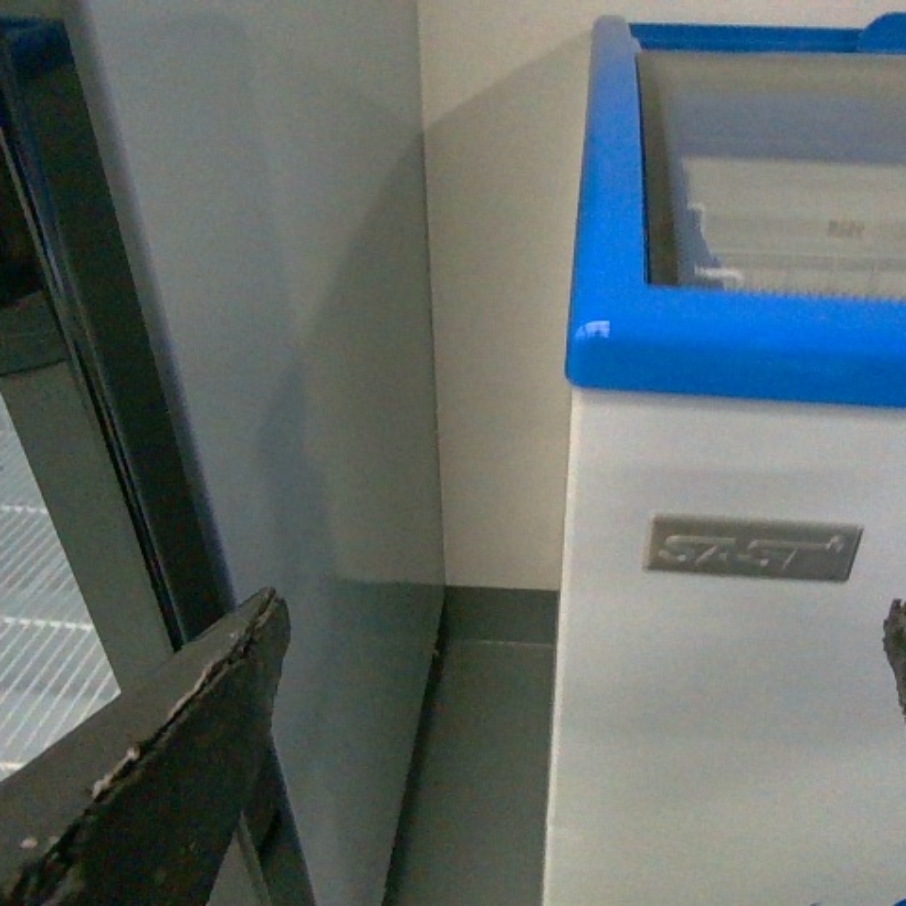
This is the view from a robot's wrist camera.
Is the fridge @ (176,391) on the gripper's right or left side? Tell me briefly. Left, no doubt.
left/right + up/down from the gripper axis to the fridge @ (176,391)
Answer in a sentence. Move the gripper 140 mm left and 51 mm down.
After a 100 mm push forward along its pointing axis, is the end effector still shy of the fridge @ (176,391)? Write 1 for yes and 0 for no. 1
